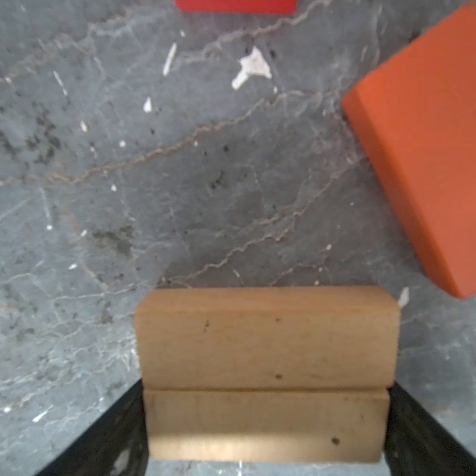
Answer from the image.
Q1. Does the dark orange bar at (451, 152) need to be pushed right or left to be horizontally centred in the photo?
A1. Left

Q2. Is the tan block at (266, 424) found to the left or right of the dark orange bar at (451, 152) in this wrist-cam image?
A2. Left

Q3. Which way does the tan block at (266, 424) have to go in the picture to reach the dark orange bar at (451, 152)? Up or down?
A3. Up

